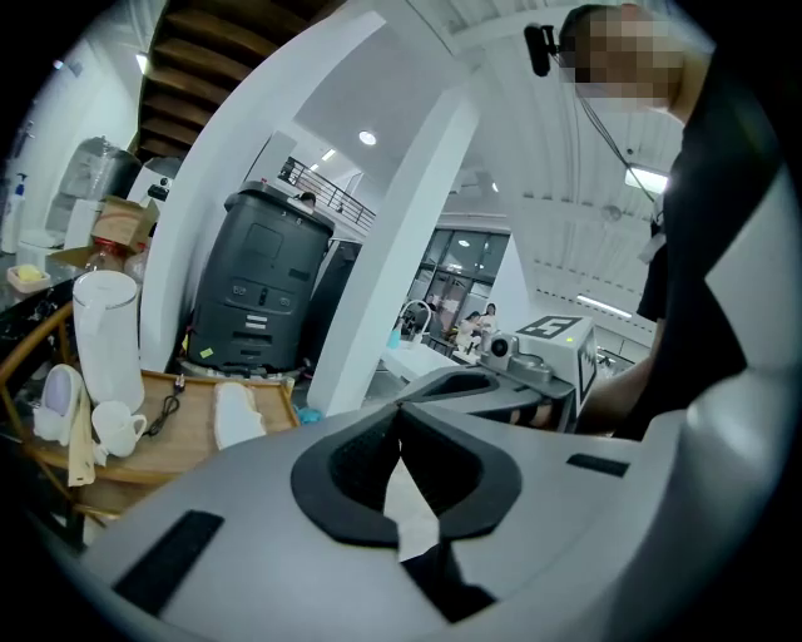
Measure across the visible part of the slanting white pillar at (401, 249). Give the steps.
True size ≈ 27.5 cm
Endpoints: (370, 236), (421, 257)
Apparent size = √((421 − 370)² + (257 − 236)²) = 55 px
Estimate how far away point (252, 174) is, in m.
1.261
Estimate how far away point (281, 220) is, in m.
0.738
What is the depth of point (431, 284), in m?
7.371
